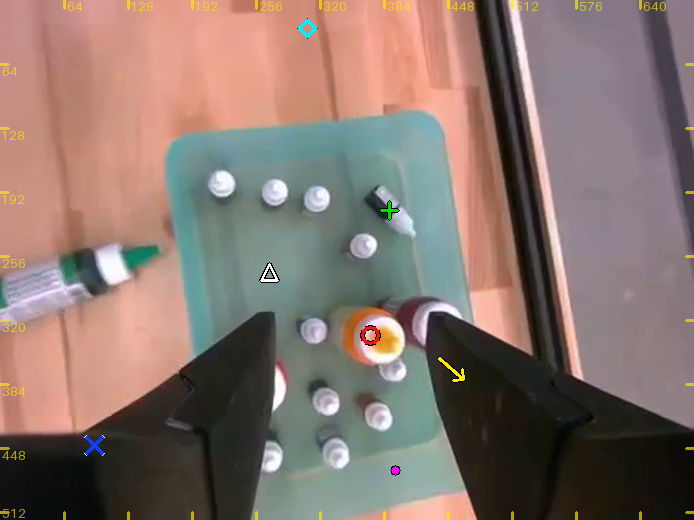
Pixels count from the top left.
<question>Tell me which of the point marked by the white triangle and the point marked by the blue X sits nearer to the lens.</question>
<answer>The point marked by the blue X.</answer>
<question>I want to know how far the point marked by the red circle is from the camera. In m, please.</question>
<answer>~0.273 m.</answer>
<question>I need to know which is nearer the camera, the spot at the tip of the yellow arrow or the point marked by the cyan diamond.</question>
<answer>The spot at the tip of the yellow arrow.</answer>
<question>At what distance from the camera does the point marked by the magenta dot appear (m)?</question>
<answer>~0.368 m.</answer>
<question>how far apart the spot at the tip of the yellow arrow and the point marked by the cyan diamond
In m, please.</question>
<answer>~0.360 m.</answer>
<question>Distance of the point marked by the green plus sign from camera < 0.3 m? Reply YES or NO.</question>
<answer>NO.</answer>
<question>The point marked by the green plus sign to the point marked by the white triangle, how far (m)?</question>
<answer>~0.103 m.</answer>
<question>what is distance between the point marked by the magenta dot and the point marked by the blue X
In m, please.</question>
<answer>~0.370 m.</answer>
